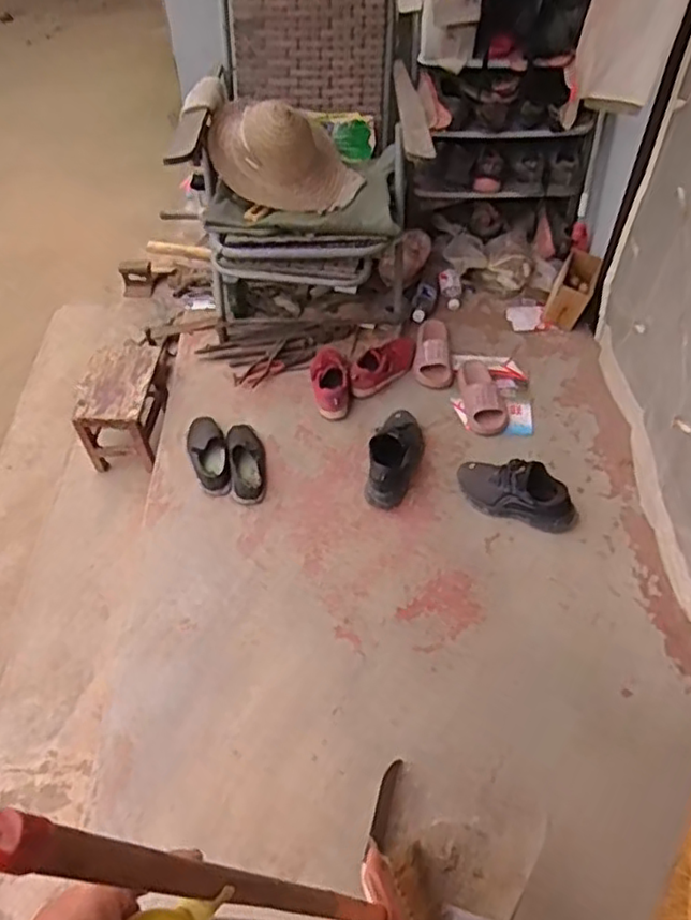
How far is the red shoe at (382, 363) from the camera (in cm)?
191.3
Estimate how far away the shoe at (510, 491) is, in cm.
161.0
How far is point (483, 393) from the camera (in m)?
1.81
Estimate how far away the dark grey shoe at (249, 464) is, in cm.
171.6
